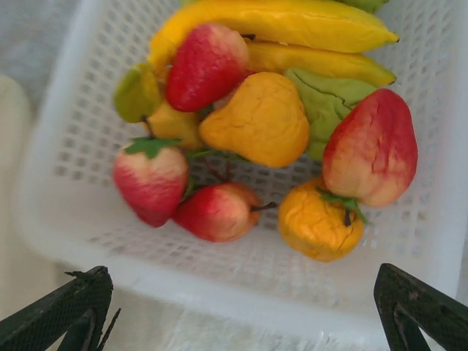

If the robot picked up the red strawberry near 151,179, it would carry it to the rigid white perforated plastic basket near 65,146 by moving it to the left in the frame.
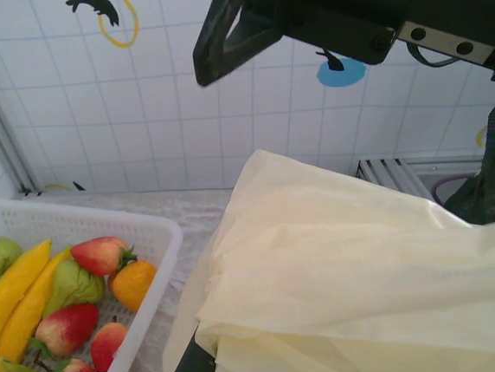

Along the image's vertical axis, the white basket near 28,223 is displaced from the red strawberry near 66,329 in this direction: up.
